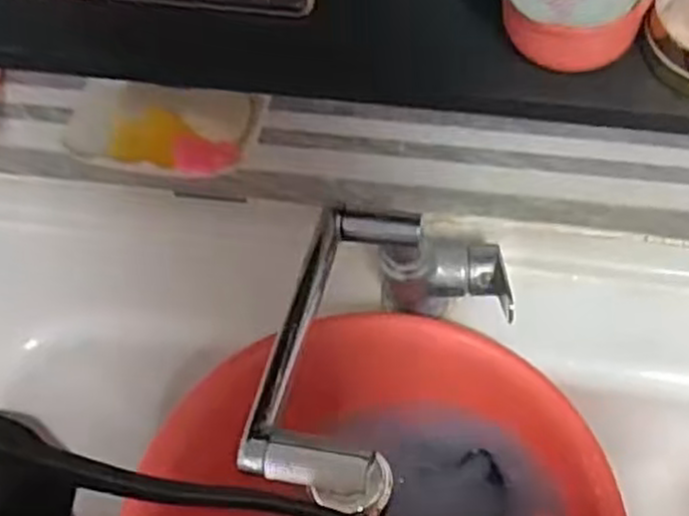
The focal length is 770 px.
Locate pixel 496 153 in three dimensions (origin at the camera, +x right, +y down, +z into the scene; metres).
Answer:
(0.115, -0.077, 0.574)

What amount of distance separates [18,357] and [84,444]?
0.315 feet

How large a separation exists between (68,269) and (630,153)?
0.475 metres

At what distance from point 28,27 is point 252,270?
373 millimetres

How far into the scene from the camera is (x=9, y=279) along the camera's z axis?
0.729m

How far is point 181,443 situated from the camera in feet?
1.874

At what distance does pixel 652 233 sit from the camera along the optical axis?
60.3 cm

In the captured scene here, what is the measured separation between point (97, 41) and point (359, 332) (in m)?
0.267

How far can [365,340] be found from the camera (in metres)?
0.613

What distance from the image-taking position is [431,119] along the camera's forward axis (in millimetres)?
572

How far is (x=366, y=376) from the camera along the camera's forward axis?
0.615 metres

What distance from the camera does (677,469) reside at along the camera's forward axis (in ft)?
2.037

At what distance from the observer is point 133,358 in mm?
753

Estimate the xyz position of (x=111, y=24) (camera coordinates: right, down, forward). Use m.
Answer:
(-0.119, -0.123, 0.461)

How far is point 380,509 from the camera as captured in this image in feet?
1.431

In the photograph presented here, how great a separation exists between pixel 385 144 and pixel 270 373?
0.739 feet

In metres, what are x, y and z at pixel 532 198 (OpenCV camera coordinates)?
(0.152, -0.047, 0.607)

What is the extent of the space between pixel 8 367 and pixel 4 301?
64 millimetres
